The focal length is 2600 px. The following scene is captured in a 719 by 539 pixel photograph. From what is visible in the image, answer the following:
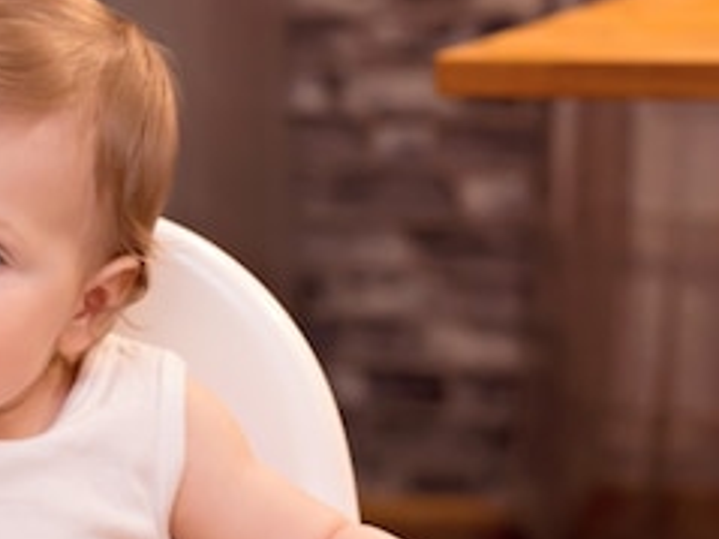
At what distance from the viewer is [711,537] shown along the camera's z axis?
3877 millimetres

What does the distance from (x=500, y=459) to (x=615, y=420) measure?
0.19 m

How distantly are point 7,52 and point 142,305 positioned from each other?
10.0 inches

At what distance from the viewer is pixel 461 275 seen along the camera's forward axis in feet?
13.0

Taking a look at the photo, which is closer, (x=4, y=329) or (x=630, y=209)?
(x=4, y=329)

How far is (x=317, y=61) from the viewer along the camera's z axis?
13.0 ft

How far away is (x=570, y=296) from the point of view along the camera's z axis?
387cm

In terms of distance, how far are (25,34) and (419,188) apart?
9.05 feet

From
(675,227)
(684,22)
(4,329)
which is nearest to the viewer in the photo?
(4,329)

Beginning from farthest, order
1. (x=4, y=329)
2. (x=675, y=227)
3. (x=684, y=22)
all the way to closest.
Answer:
(x=675, y=227) > (x=684, y=22) > (x=4, y=329)

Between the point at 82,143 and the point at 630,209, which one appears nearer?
the point at 82,143

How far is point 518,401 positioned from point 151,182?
2.69 meters

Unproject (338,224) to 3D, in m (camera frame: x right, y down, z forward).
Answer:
(-0.03, -0.07, 4.00)

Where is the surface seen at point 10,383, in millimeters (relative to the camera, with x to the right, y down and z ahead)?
(-167, 55, 1241)

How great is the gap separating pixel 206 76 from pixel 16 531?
94.6 inches

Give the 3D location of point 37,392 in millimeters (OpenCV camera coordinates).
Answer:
(-167, 64, 1343)

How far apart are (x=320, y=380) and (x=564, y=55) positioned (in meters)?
0.75

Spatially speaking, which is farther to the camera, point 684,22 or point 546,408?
point 546,408

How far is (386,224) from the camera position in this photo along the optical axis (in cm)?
398

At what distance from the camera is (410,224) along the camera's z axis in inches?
156

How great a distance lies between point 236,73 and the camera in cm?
378

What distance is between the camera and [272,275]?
3.93 m

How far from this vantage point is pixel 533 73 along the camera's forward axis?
206 cm
